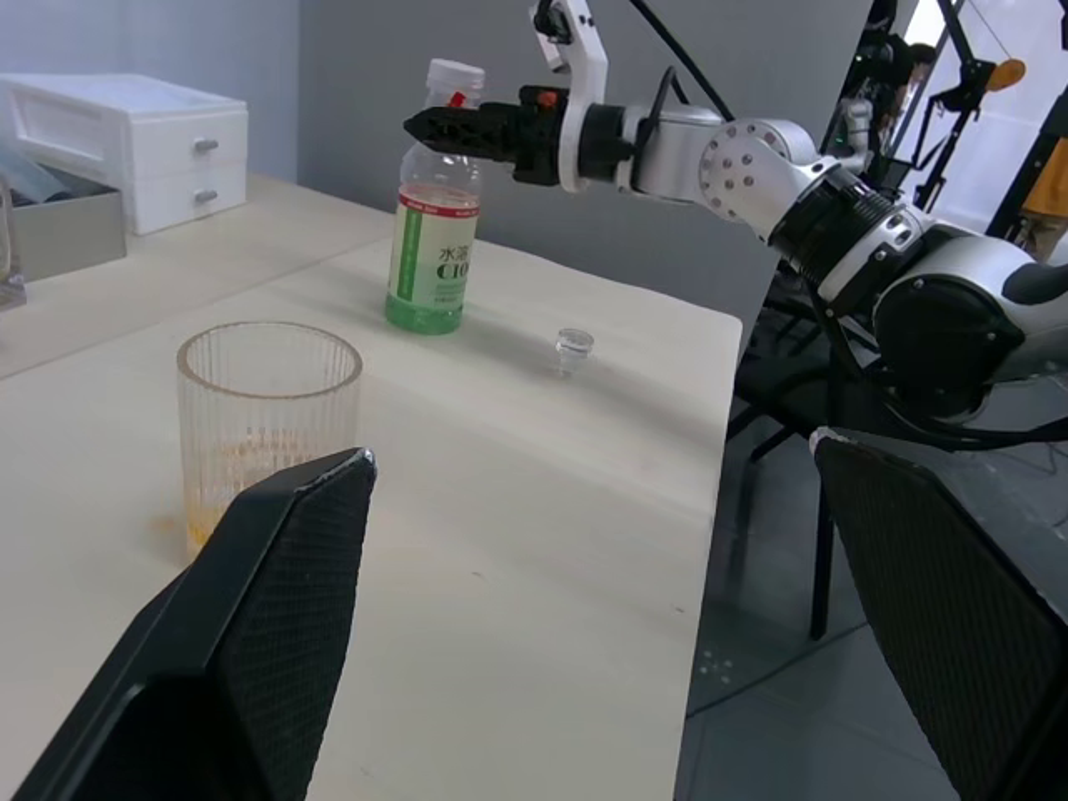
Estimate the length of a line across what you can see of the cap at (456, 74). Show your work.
Actual size ~ 3.8 cm
Opposite edges: (429, 71), (484, 78)
Size in the image = sqrt((484 - 429)**2 + (78 - 71)**2) = 55 px
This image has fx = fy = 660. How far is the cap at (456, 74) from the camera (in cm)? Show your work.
Distance from the camera = focal length * actual size / size in the image = 660 * 3.8 / 55 = 45.6 cm
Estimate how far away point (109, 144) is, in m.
0.54
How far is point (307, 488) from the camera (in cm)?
7.7
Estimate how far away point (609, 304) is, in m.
0.66
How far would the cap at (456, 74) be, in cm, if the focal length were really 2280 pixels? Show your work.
Distance from the camera = focal length * actual size / size in the image = 2280 * 3.8 / 55 = 157.5 cm
